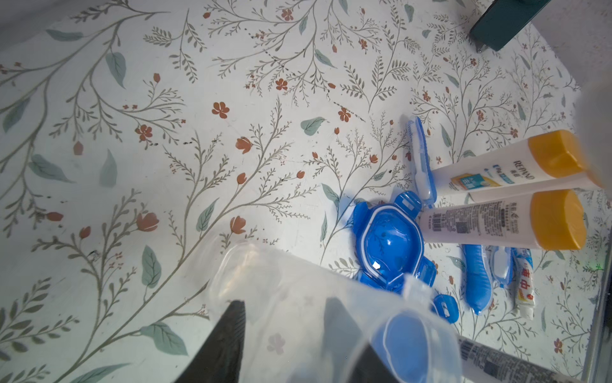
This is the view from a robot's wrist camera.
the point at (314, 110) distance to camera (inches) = 9.3
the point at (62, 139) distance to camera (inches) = 6.6
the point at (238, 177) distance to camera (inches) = 7.9
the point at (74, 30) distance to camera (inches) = 7.3
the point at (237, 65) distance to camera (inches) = 8.7
